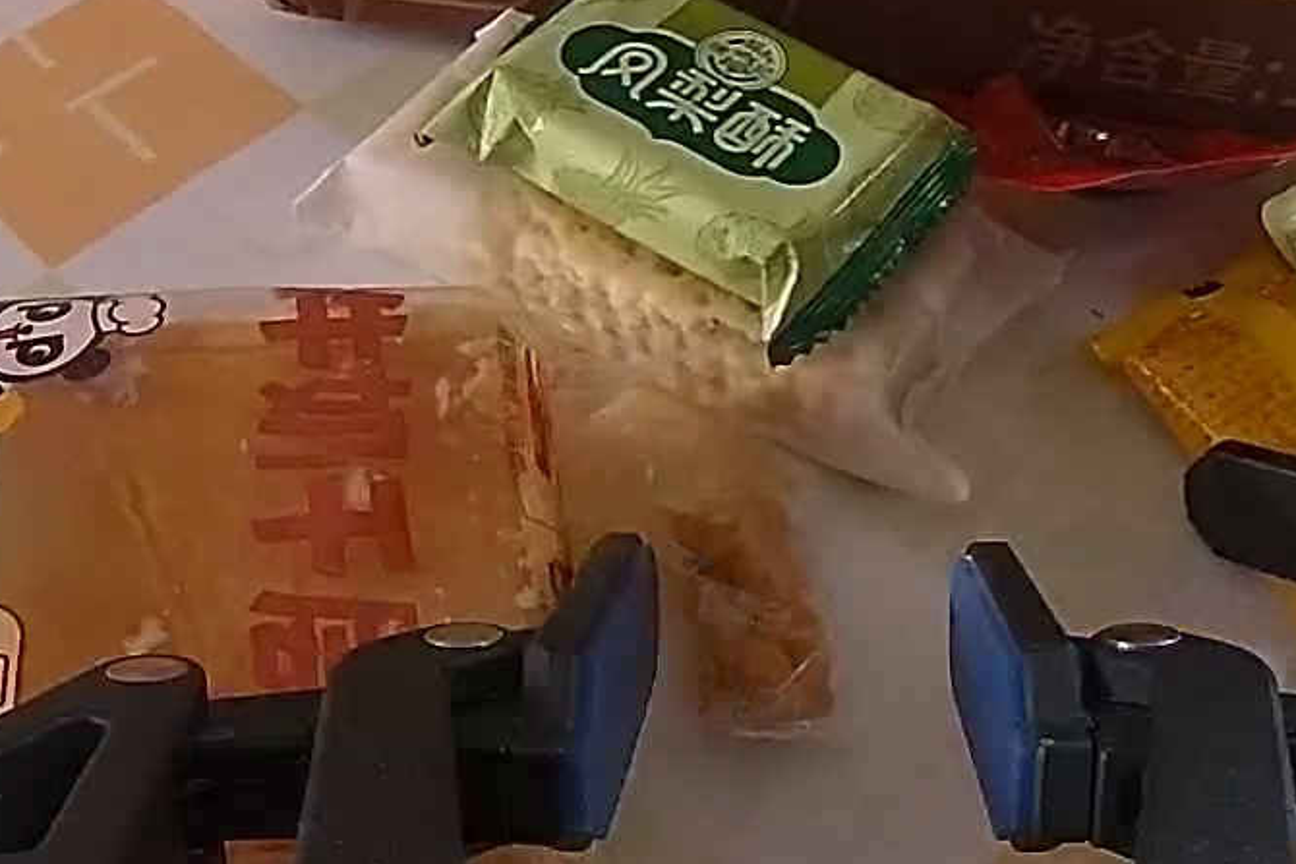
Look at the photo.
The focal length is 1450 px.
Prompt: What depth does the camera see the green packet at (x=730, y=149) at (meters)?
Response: around 0.205 meters

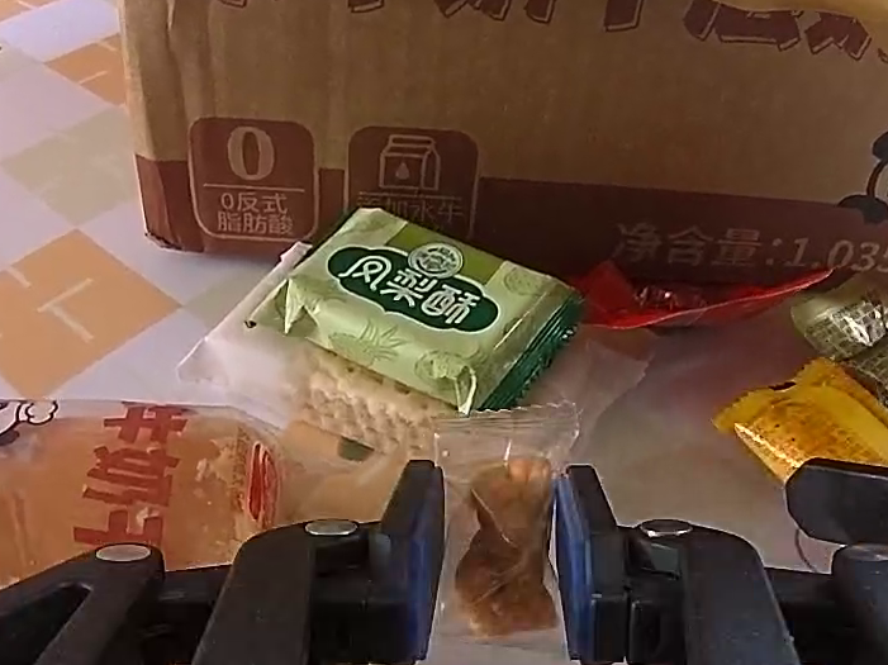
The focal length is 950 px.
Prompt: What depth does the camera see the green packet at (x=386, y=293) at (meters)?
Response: around 0.230 meters

